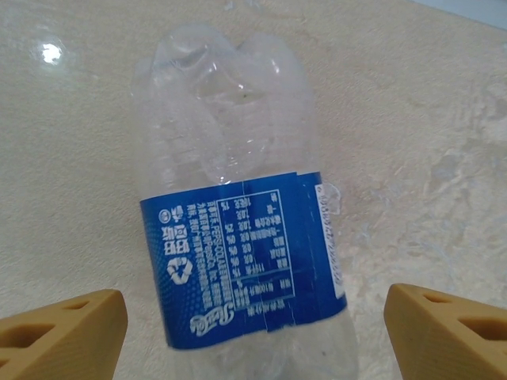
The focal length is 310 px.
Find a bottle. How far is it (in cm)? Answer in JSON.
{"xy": [247, 273], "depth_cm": 8.1}
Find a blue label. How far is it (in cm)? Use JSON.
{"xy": [243, 253], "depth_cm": 8.1}
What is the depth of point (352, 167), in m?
0.151
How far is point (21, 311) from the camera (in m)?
0.120
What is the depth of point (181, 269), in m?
0.080
